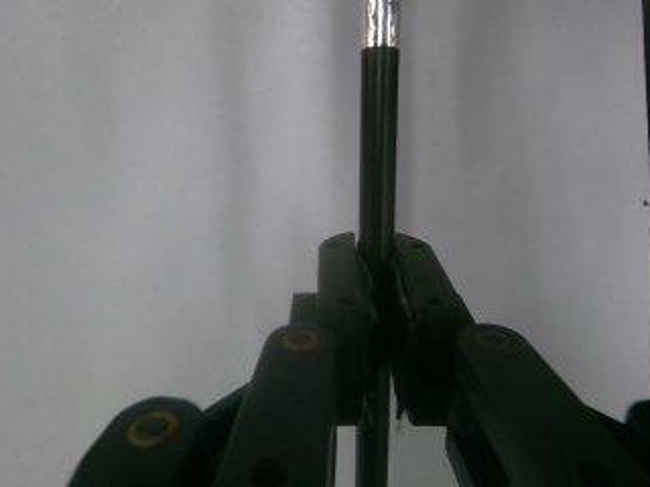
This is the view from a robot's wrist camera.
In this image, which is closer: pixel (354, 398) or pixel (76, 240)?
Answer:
Pixel (354, 398).
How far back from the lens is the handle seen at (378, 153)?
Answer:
9.4 centimeters.
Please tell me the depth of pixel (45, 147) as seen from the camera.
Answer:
14.5 centimeters.
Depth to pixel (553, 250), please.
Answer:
15.3 centimeters.
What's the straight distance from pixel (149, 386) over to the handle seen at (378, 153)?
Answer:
10.1 centimeters.
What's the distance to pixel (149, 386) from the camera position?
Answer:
13.7 centimeters.
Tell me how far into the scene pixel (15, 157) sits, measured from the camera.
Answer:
14.4 centimeters.
